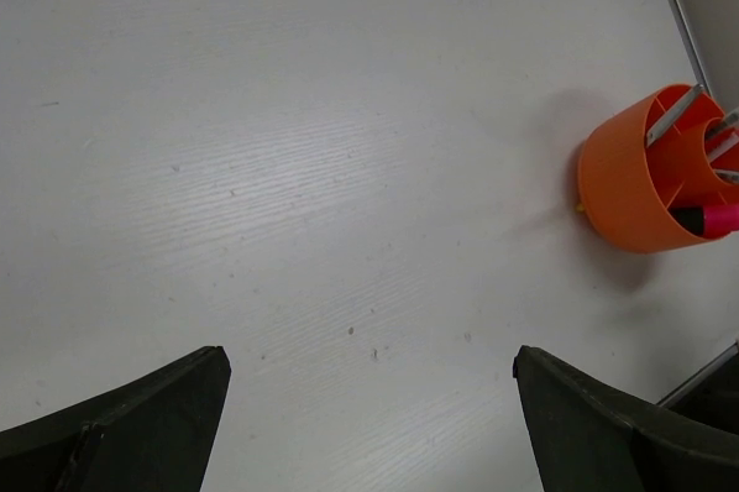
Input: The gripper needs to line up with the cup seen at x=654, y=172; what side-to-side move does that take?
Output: Right 25.3 centimetres
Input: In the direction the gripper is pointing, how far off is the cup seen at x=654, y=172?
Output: 29.3 centimetres
